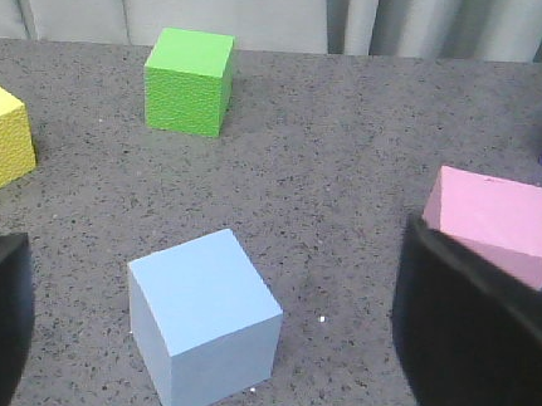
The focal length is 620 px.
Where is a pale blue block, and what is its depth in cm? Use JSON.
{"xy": [205, 312], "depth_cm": 29.8}
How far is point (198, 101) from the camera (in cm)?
47.7
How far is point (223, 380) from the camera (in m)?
0.316
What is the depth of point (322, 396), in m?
0.332
